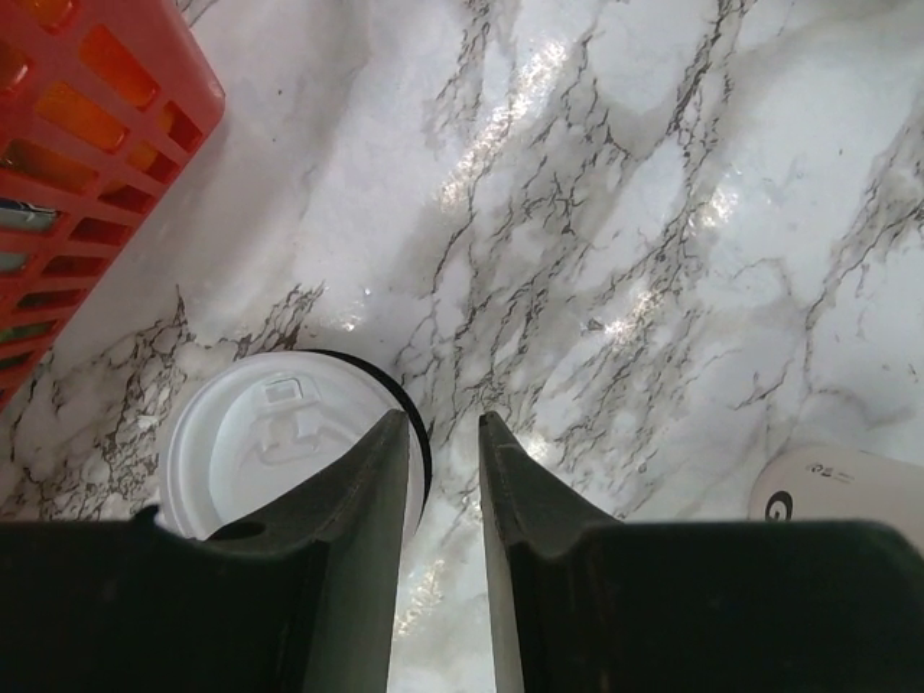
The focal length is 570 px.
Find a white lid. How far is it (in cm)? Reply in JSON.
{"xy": [277, 417], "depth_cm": 20.0}
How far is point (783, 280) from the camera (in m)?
0.25
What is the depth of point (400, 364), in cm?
24.2
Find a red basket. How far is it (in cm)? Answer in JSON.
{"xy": [113, 97], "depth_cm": 13.8}
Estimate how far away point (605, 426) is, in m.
0.25
